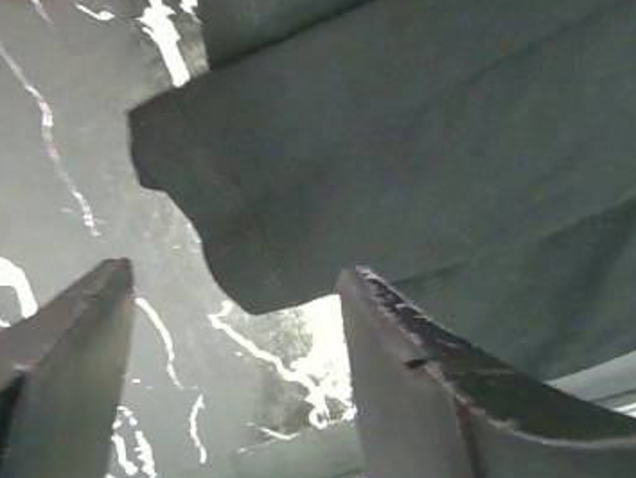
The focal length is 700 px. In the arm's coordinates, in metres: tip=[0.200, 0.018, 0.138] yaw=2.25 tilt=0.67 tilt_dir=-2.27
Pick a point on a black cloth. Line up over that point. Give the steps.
Black cloth: pixel (557, 135)
Going straight down, the gripper lands at: (283, 184)
Error right in the image ≈ 0.091 m
Error up in the image ≈ 0.022 m
Image right, in the arm's axes = (cos(yaw), sin(yaw)) = (cos(2.25), sin(2.25)) = (-0.628, 0.778)
Image up, in the arm's axes = (-sin(yaw), cos(yaw)) = (-0.778, -0.628)
Move = error right × image right + error up × image up = 0.091 × (-0.628, 0.778) + 0.022 × (-0.778, -0.628) = (-0.074, 0.057) m
New position = tip + move = (0.200, 0.018) + (-0.074, 0.057) = (0.126, 0.075) m
Length of the move = √((-0.074)² + 0.057²) = 0.093 m
Already lined up (within 0.02 m)? 0.093 ≥ 0.02, so no
